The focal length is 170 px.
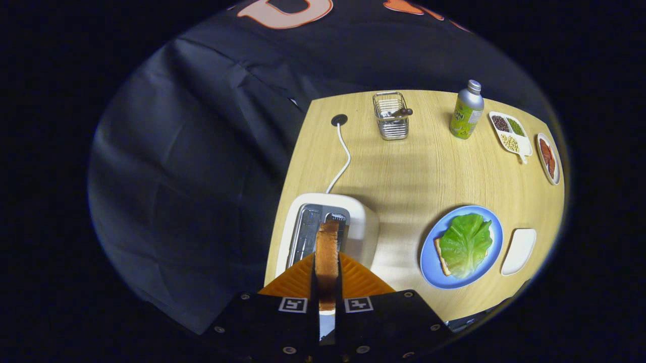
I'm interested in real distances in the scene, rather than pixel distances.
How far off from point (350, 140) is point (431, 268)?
42.5 centimetres

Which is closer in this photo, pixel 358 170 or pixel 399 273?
pixel 399 273

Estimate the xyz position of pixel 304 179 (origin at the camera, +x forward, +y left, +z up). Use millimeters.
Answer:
(477, 69, 28)

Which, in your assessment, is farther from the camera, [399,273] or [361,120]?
[361,120]

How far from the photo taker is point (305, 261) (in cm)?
12.3

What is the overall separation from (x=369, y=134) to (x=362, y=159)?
90 millimetres

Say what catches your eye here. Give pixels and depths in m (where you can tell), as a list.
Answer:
- blue plate (429, 251): 0.264 m
- white tray (519, 251)
- pale wooden table (404, 176): 0.355 m
- toast slice (327, 257): 0.112 m
- white toaster (364, 222): 0.200 m

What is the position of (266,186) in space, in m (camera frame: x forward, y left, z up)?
(0.817, 0.320, 0.011)

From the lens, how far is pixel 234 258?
1.897 ft

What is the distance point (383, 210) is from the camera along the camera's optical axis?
0.352 metres

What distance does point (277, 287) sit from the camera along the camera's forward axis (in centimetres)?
8.4

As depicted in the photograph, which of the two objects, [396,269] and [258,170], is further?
[258,170]

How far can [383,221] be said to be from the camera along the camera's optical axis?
34.4 centimetres

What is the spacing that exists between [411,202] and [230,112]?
851 millimetres

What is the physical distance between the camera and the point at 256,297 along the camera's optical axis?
0.064m

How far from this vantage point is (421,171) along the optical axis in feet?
1.112

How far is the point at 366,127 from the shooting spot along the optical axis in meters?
0.444

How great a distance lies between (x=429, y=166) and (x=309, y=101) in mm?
759
